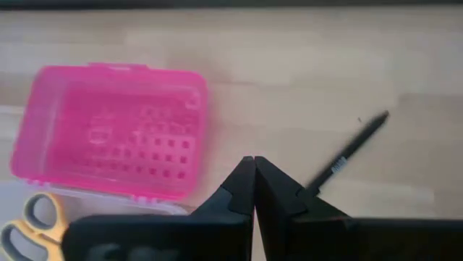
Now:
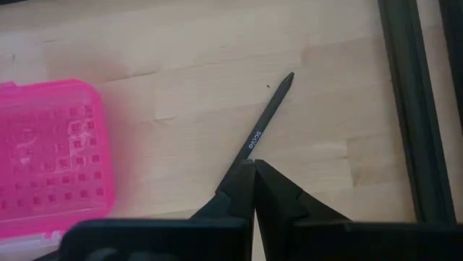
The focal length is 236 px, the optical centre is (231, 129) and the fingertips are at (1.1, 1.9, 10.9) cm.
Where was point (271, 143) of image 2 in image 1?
[353, 172]
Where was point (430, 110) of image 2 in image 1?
out of view
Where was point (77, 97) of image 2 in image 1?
[190, 89]
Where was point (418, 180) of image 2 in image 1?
out of view
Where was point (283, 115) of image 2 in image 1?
[368, 150]
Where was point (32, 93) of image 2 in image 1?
[156, 78]
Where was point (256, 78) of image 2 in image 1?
[349, 110]
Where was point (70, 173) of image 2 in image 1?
[160, 152]
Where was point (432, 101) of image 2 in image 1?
out of view
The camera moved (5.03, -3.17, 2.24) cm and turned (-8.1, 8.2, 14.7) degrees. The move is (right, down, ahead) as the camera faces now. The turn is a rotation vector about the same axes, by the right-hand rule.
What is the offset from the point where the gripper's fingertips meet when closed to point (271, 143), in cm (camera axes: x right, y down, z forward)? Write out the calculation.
In image 1: (353, 172)
Lens distortion: small
With the camera's turn undone = (353, 172) rotated by (8.1, -8.2, -14.7) degrees = (315, 111)
Shift in x = 315 − 271 = 44 px
Pixels from centre = 315 − 231 = 84 px
Depth = (focal length × move right − pixels from centre × move ahead) ÷ shift = (236 × 5.03 − 84 × 2.24) ÷ 44 = (1187.08 − 188.16) ÷ 44 = 998.92 ÷ 44 = 22.7 cm
Right of the camera = (x − centre x) × depth ÷ focal length = (271 − 231) × 22.7 ÷ 236 = 3.8 cm
Down from the camera = (y − centre y) × depth ÷ focal length = (143 − 129) × 22.7 ÷ 236 = 1.3 cm
From the fingertips = (right, down, depth) − fingertips = (3.8, 1.3, 22.7) − (1.1, 1.9, 10.9) = (2.7, -0.6, 11.8) cm
Between the fingers? no
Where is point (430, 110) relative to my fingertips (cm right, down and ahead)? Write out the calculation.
In image 1: out of view, so can't triangulate
Depth by eye ≈ 20.6 cm
Right of the camera ≈ 17.7 cm
Down from the camera ≈ -1.7 cm
From the fingertips = (right, down, depth) − fingertips = (17.7, -1.7, 20.6) − (1.1, 1.9, 10.9) = (16.6, -3.6, 9.7) cm
Between the fingers? no
